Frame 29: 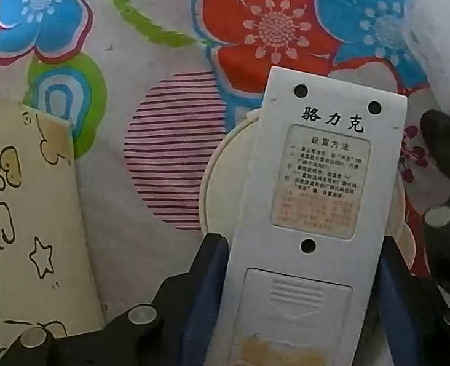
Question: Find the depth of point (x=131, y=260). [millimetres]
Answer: 149

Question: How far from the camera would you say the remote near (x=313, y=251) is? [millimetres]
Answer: 105

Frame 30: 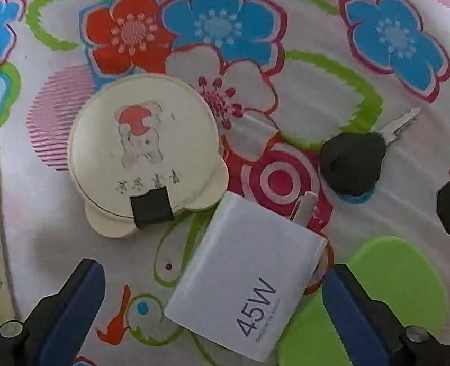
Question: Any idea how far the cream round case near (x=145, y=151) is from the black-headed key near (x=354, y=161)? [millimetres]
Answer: 101

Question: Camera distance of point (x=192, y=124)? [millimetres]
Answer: 151

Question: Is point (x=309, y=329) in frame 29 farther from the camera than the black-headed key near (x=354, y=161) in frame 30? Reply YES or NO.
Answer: NO.

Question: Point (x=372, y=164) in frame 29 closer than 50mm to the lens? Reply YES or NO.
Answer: NO.

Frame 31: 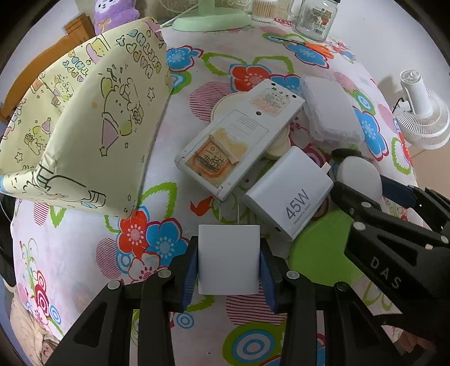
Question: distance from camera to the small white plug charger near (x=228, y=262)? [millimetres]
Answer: 99

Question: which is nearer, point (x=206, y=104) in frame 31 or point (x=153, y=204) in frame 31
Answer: point (x=153, y=204) in frame 31

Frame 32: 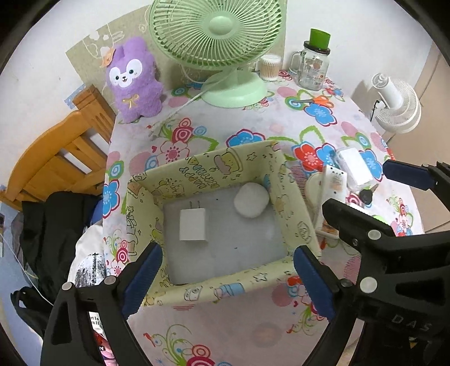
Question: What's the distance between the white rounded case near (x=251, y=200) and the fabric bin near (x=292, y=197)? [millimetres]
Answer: 80

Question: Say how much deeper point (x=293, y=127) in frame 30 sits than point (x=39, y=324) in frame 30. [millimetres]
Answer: 88

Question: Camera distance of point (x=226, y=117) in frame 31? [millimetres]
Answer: 120

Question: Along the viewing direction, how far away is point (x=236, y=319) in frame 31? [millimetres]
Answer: 113

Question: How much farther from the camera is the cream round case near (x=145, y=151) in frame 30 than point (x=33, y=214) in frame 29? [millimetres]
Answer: 32

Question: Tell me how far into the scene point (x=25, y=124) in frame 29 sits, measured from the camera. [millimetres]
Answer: 120

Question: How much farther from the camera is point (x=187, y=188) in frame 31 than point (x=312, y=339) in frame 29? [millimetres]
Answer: 35

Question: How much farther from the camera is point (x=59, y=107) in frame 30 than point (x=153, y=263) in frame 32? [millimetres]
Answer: 63

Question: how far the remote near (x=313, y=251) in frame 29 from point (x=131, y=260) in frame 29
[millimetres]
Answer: 78

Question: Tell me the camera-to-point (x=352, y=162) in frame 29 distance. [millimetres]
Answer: 104

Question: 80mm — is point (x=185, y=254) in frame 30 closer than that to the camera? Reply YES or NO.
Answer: NO.

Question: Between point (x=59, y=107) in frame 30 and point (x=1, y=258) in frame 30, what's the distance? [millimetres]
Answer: 89

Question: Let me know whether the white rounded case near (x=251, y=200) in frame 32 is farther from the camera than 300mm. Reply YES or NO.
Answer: NO.

